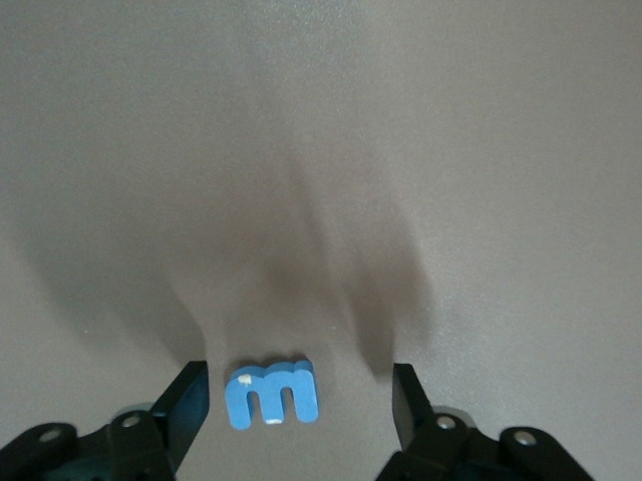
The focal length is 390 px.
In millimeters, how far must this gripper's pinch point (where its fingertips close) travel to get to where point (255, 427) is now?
25

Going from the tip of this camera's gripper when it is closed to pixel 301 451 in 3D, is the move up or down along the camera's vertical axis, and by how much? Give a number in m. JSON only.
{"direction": "down", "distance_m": 0.027}

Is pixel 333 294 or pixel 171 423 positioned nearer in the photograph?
pixel 171 423

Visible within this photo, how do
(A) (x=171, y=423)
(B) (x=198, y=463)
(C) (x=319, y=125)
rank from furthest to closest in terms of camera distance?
(B) (x=198, y=463)
(C) (x=319, y=125)
(A) (x=171, y=423)

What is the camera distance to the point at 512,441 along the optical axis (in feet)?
0.328

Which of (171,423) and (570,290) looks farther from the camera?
(570,290)

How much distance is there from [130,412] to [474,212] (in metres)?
0.133

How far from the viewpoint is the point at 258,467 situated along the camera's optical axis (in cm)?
16.8

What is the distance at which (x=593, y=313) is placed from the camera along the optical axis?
0.508 feet

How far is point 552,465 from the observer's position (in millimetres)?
91

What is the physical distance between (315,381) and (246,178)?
0.279 ft

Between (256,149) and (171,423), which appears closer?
(171,423)

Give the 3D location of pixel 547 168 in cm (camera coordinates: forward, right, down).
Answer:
(14.4, 8.3, -2.8)

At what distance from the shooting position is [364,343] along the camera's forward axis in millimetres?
157

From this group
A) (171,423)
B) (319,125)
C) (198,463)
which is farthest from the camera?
(198,463)

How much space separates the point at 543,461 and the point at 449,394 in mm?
70

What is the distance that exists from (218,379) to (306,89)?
0.119 metres

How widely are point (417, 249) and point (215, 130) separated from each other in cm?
8.7

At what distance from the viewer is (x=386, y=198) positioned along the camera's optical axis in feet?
0.478

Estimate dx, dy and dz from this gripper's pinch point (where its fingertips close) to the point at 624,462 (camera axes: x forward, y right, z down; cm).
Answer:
(0.4, 14.1, 3.2)

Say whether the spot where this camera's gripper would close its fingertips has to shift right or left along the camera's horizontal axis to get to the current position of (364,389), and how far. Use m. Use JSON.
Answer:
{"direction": "right", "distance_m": 0.027}

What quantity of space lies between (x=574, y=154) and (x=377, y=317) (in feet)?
0.313

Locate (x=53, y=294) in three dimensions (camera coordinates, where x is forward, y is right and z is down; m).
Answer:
(0.152, -0.107, 0.019)

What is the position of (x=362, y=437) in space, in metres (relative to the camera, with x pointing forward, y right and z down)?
(0.165, 0.016, 0.082)

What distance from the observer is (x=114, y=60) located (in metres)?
0.136

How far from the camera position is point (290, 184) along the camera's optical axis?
0.475 ft

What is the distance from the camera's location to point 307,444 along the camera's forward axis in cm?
16.6
